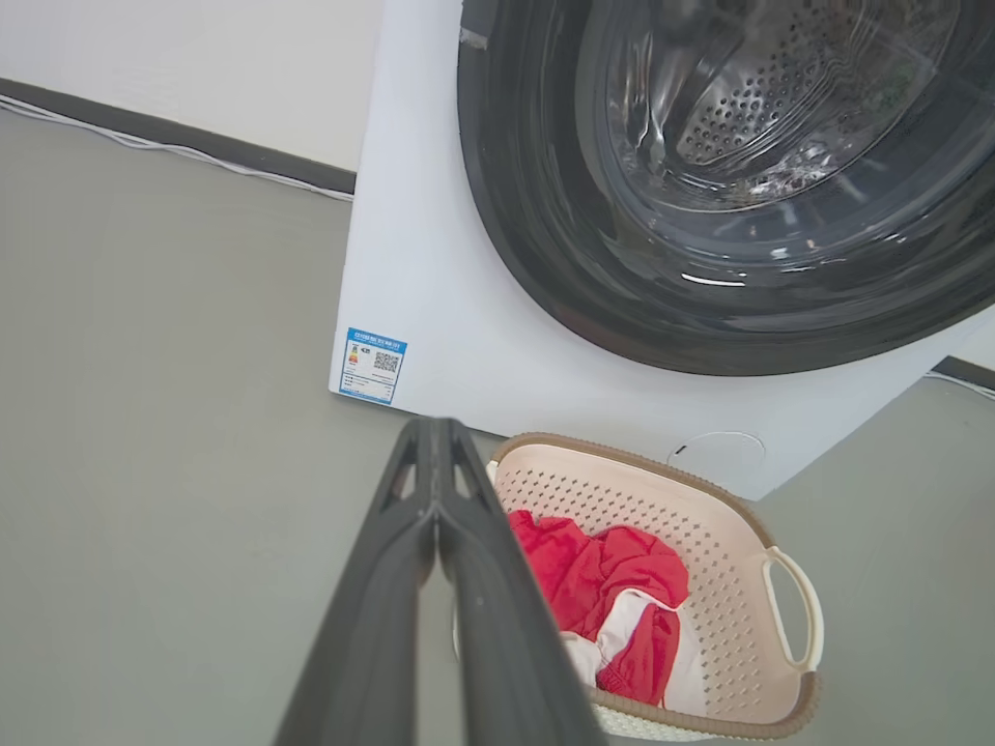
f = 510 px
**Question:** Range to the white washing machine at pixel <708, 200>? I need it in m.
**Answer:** Depth: 0.414m.

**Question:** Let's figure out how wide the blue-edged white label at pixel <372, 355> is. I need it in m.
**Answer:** Around 0.064m, I'd say.

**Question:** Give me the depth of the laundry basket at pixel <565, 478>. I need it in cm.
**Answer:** Close to 52.7cm.

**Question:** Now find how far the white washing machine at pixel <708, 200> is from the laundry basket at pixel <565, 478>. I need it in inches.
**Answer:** Somewhere around 11.6in.

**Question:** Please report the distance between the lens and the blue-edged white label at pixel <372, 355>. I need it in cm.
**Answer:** 56.0cm from the camera.

